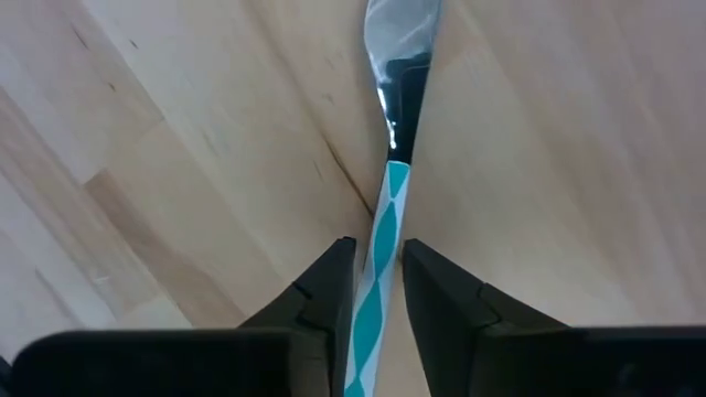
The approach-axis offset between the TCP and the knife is 0.9cm.
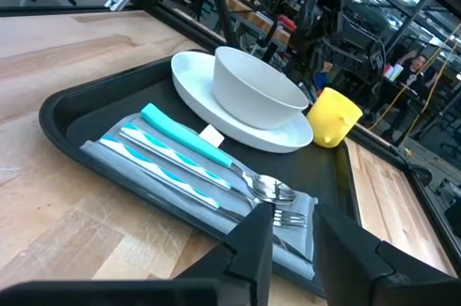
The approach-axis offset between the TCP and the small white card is 26.8cm.
